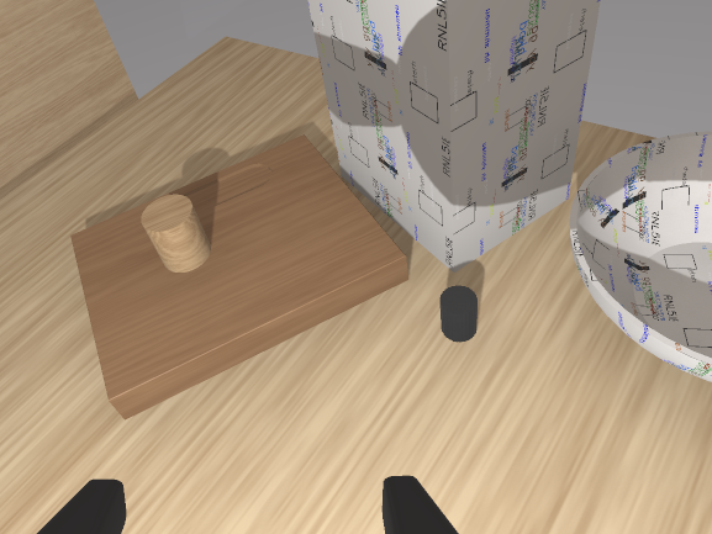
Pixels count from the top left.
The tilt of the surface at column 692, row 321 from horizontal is 0 degrees.
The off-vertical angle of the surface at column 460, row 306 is 89 degrees.
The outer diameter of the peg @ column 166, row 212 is 3.3 cm.
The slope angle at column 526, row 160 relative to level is 90 degrees.
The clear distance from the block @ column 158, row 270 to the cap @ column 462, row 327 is 3.7 cm.
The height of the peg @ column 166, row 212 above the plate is 3.9 cm.
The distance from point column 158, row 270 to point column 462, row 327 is 19.7 cm.
